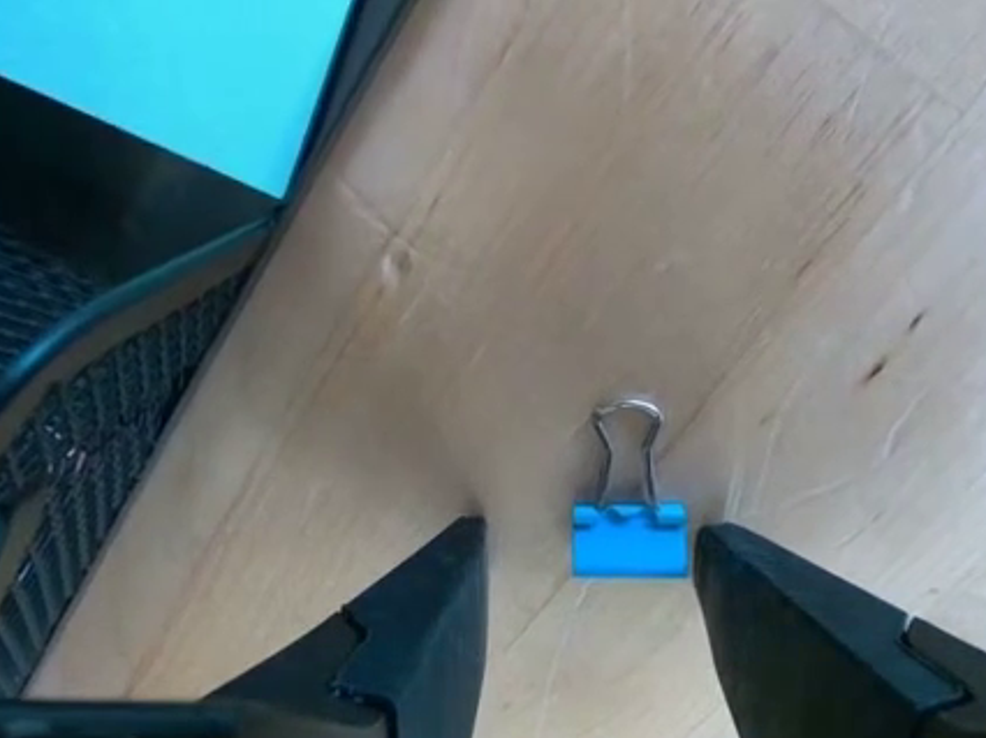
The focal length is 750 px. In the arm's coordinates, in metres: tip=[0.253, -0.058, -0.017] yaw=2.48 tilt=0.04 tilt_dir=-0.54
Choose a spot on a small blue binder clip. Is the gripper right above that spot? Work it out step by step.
Small blue binder clip: at (630, 537)
Spot straight below the gripper: (577, 550)
Error right in the picture ≈ 0.007 m
Error up in the picture ≈ 0.004 m
Picture right, in the arm's axes = (cos(yaw), sin(yaw)) = (cos(2.48), sin(2.48)) = (-0.789, 0.614)
Picture up, in the arm's axes = (-sin(yaw), cos(yaw)) = (-0.614, -0.789)
Move = error right × picture right + error up × picture up = 0.007 × (-0.789, 0.614) + 0.004 × (-0.614, -0.789) = (-0.008, 0.001) m
Target = tip + move = (0.253, -0.058) + (-0.008, 0.001) = (0.245, -0.057) m
Distance to move = √((-0.008)² + 0.001²) = 0.008 m
Lined up (within 0.02 m)? 0.008 < 0.02, so yes
